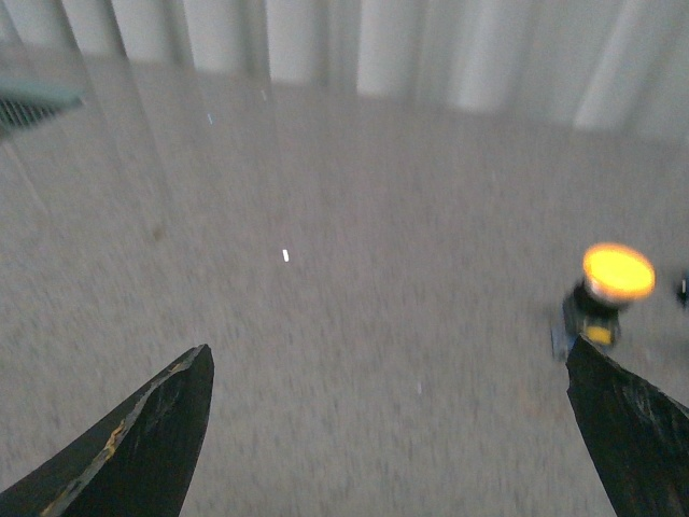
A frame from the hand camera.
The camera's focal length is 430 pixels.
Measured from the camera, the yellow button at (610, 294) is two hundred forty-two millimetres away.
The lateral correction needed for the yellow button at (610, 294) is to the right.
